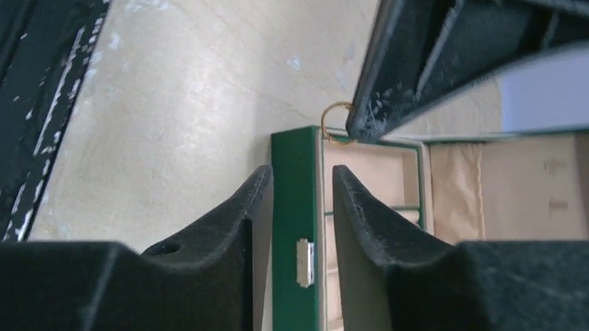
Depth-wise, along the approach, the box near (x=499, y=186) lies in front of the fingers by 13.4 cm.
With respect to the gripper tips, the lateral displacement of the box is 20.6 cm to the right.
